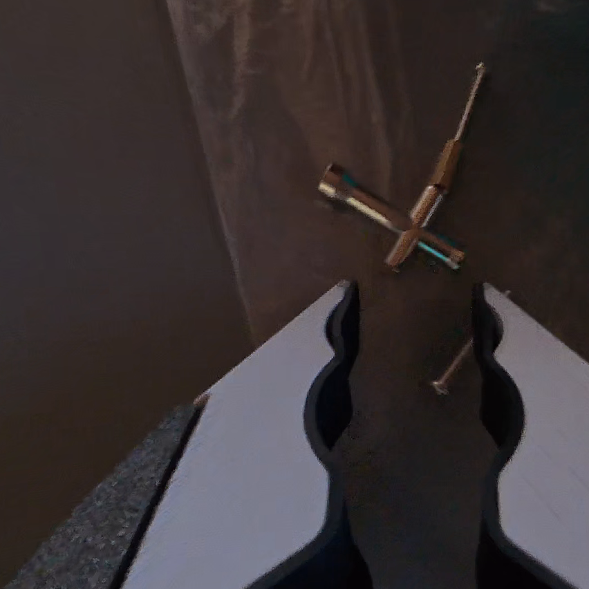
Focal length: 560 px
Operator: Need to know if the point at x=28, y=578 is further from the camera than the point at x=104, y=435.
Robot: No
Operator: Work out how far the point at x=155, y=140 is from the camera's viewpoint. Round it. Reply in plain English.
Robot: The point at x=155, y=140 appears at a camera distance of 18 cm.
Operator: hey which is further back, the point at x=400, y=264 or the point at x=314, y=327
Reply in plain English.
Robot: Of the point at x=400, y=264 and the point at x=314, y=327, the camera is farther from the point at x=400, y=264.
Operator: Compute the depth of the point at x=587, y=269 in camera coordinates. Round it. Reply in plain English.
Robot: The camera sees the point at x=587, y=269 at a depth of 16 cm.
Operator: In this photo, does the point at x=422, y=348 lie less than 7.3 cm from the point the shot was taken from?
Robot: No
